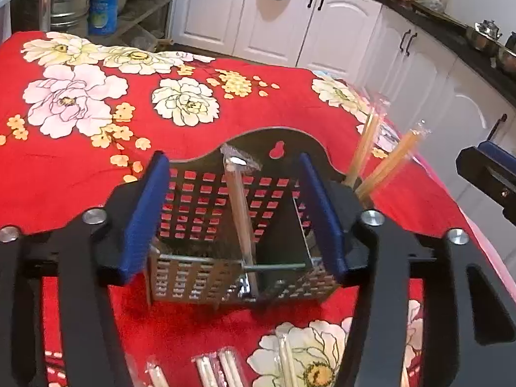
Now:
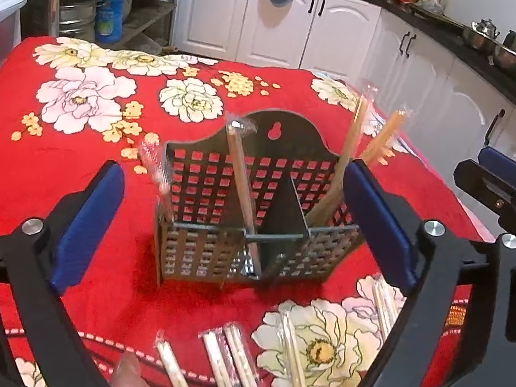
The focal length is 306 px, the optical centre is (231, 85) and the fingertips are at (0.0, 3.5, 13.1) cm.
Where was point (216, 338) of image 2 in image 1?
[210, 363]
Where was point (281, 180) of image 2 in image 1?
[281, 200]
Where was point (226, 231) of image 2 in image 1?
[223, 263]
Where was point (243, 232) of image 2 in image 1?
[240, 263]
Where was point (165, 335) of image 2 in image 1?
[156, 360]
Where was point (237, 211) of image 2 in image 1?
[233, 231]
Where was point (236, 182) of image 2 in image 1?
[232, 206]
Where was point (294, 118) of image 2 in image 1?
[298, 136]
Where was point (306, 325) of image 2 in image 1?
[304, 348]
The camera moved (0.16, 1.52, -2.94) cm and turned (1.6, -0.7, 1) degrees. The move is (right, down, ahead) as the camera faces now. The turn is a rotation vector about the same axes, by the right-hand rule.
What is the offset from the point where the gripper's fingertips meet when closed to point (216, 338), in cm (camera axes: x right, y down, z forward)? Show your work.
Match in image 1: (210, 363)
Lens distortion: too large to triangulate
Estimated depth ≈ 19.2 cm
Right of the camera ≈ -1.2 cm
Down from the camera ≈ 21.4 cm
From the fingertips = (right, down, depth) - fingertips = (-1.2, 21.4, 19.2) - (0.0, 3.5, 13.1) = (-1.2, 17.9, 6.1) cm
Between the fingers? no
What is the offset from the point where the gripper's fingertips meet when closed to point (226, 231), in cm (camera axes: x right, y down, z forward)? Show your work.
Match in image 1: (223, 263)
Lens distortion: too large to triangulate
Estimated depth ≈ 19.6 cm
Right of the camera ≈ -0.3 cm
Down from the camera ≈ 10.2 cm
From the fingertips = (right, down, depth) - fingertips = (-0.3, 10.2, 19.6) - (0.0, 3.5, 13.1) = (-0.3, 6.7, 6.5) cm
Between the fingers? no
